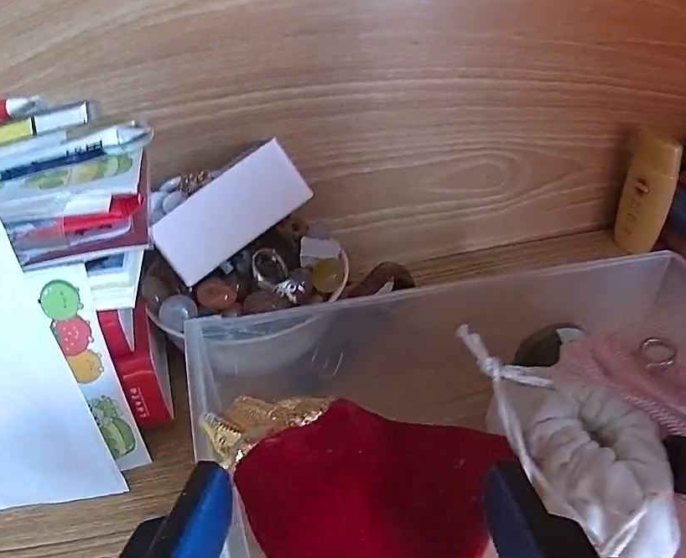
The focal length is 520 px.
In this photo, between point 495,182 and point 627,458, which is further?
point 495,182

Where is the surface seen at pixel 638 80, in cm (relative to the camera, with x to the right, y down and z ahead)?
(23.4, -16.7, 34.6)

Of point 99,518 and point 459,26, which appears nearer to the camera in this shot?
point 99,518

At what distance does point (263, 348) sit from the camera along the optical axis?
8.24 inches

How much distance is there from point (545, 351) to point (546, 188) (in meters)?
0.184

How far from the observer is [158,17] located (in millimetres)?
232

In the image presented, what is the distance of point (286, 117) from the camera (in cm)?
28.6

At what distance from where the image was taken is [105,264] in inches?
7.50

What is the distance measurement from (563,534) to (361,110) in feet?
0.874

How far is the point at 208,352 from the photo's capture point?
199 mm

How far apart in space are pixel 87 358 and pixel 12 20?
0.180 metres

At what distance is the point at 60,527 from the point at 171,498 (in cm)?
5.9

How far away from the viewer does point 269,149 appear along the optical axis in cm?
22.3

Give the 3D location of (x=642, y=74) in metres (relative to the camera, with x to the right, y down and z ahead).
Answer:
(0.237, -0.173, 0.342)

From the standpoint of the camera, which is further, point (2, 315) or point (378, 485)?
point (2, 315)

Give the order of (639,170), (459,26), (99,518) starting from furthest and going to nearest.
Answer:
(639,170)
(459,26)
(99,518)

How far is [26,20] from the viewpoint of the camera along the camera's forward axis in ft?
0.671

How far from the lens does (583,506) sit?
0.377 feet

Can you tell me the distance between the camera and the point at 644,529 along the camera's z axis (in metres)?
0.107

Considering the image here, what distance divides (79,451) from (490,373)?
0.567 feet

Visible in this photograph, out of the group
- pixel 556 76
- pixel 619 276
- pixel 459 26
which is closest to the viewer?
pixel 619 276

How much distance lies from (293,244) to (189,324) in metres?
0.090

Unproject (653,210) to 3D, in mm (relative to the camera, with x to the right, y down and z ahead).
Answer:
(244, -61, 353)
